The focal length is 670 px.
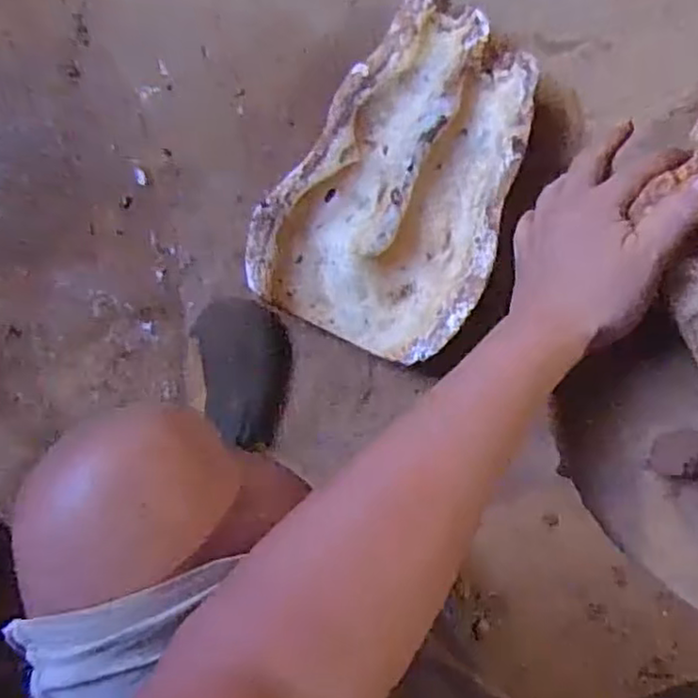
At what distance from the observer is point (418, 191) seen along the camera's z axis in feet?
2.31

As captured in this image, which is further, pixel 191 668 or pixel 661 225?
pixel 661 225

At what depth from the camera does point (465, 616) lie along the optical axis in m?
0.69

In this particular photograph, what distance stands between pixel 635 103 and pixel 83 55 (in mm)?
607

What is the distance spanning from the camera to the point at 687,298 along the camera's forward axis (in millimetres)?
386

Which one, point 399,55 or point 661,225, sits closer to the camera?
point 661,225

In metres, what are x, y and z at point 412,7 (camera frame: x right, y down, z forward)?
(0.065, -0.347, 0.679)

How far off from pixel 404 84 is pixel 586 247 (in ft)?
1.27

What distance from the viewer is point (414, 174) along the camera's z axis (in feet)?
2.25

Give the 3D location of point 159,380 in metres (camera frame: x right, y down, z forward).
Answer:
(-0.206, 0.034, 0.736)

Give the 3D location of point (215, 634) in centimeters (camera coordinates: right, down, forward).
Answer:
(-5.6, 12.0, 28.2)

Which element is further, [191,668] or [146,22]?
[146,22]

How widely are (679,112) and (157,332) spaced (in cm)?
54.2

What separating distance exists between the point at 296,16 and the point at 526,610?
700mm

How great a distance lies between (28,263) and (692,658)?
818 millimetres

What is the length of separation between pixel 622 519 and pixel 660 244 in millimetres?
182

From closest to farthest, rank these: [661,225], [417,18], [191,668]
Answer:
[191,668] → [661,225] → [417,18]

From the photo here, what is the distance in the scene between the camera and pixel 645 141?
0.44 m

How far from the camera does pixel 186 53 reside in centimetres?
75.6

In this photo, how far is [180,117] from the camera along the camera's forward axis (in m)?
0.75

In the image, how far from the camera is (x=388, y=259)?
688mm

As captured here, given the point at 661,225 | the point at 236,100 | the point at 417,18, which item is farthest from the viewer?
the point at 236,100

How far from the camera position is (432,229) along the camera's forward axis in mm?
701
